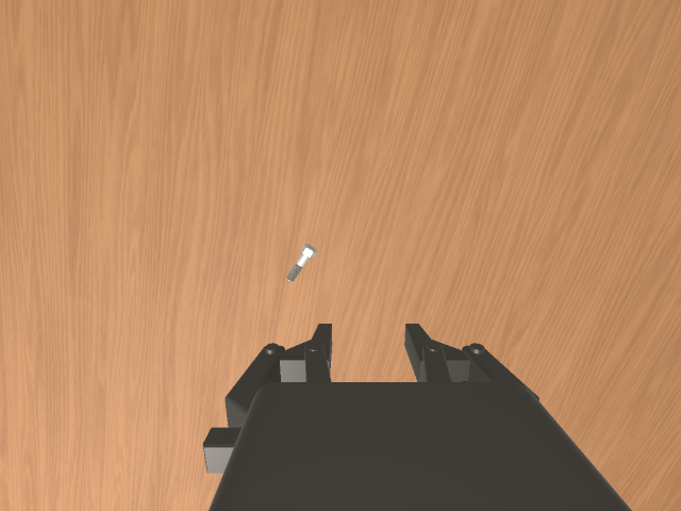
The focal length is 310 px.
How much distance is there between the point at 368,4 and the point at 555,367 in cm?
27.4

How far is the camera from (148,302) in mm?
228

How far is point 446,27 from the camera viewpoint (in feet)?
0.581

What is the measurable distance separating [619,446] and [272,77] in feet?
1.234

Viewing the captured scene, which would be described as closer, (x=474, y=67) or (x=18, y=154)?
(x=474, y=67)

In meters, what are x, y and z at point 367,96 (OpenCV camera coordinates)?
(0.016, -0.096, 0.188)

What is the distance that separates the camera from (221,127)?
0.195m

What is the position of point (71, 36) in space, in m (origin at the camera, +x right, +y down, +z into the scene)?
(-0.159, -0.130, 0.184)

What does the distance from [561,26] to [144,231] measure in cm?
28.6

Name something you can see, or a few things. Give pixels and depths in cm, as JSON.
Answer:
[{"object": "bolt", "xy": [301, 261], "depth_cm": 20.9}]

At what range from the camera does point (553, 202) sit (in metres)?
0.201

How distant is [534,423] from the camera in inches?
2.10

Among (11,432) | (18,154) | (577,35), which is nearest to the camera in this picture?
(577,35)

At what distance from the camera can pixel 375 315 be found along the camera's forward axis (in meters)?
0.226

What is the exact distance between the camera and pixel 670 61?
0.585ft

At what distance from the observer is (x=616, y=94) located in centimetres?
18.3

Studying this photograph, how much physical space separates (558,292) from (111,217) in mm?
313
